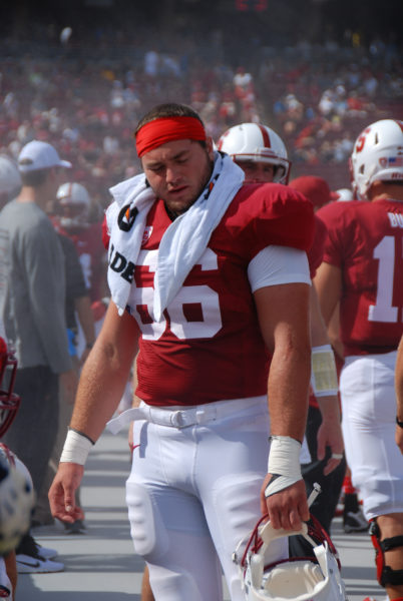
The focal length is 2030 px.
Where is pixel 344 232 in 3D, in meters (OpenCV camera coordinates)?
(0.59, -0.28, 8.38)

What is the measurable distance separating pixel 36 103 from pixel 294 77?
9167 millimetres

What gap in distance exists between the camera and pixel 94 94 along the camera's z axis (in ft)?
204

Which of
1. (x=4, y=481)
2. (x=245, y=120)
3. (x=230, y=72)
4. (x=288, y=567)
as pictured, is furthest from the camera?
(x=230, y=72)

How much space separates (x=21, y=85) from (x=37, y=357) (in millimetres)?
52492

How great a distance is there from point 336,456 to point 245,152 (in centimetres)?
147

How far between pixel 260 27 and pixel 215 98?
16.7m

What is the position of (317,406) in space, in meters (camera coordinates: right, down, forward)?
(0.49, 0.45, 8.62)

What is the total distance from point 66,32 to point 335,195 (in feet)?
188

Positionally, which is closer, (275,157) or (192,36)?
(275,157)

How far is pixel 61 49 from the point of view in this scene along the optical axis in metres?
70.9

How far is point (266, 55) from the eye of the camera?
68.1 m

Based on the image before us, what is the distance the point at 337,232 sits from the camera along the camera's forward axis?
27.6 ft

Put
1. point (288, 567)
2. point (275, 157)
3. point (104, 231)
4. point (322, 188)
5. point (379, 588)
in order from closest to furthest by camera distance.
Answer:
point (288, 567)
point (104, 231)
point (275, 157)
point (379, 588)
point (322, 188)

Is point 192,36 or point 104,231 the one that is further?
point 192,36

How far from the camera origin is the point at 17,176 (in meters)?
11.4

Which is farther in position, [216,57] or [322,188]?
[216,57]

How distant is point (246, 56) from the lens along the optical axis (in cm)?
4747

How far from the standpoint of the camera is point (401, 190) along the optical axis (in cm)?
859

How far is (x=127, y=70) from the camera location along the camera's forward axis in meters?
66.7

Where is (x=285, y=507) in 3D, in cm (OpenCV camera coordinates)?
(19, 48, 467)

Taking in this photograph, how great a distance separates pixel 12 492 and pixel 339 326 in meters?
6.18

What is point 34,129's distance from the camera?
53125 millimetres
